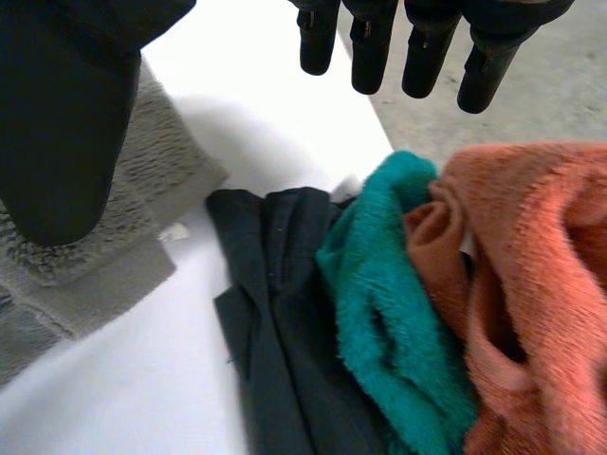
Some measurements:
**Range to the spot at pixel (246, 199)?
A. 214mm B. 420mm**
A

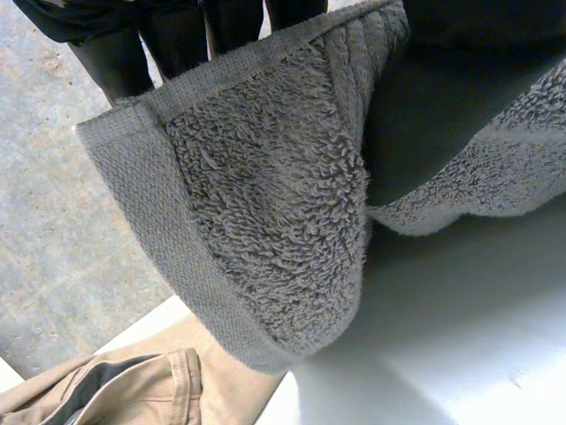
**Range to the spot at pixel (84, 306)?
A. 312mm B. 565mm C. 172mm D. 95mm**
B

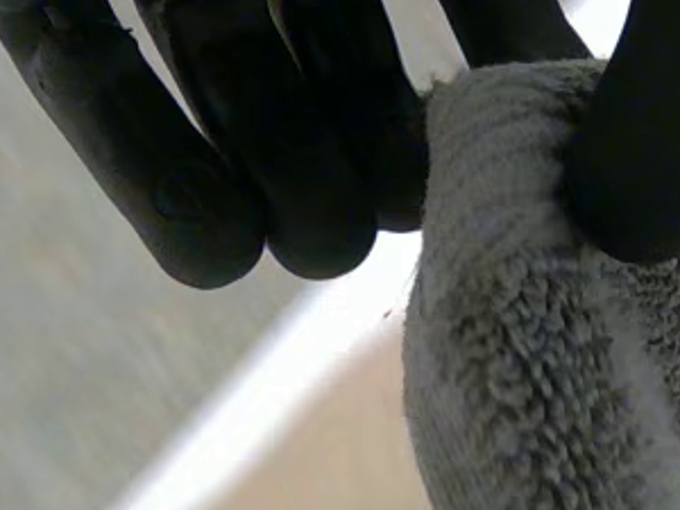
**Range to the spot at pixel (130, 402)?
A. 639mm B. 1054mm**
A

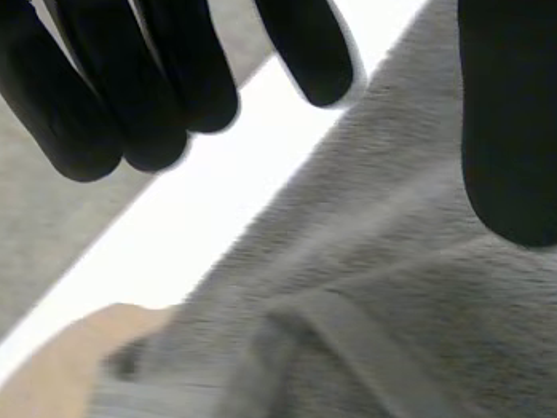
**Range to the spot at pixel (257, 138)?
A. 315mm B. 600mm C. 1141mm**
B

